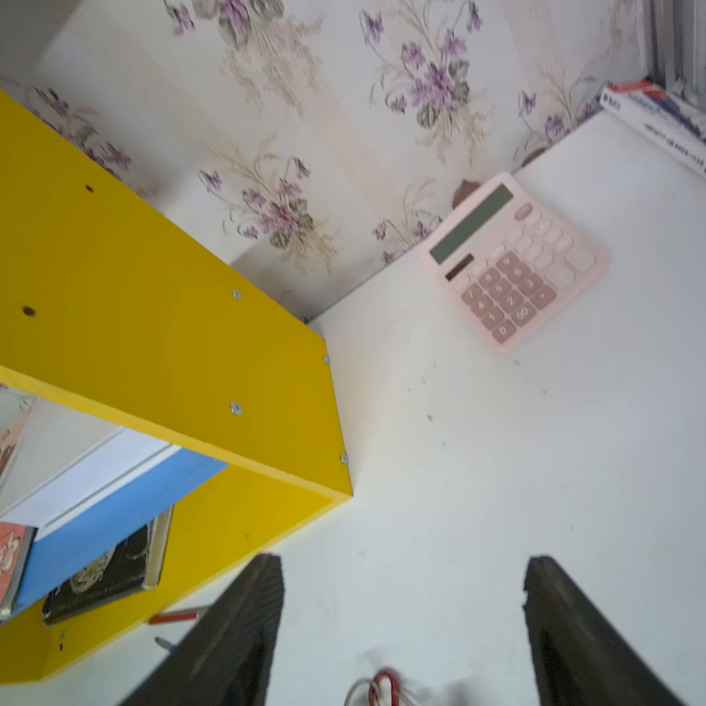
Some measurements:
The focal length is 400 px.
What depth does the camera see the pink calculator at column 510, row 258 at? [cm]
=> Approximately 37.2 cm
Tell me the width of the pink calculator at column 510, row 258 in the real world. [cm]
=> Approximately 11.9 cm
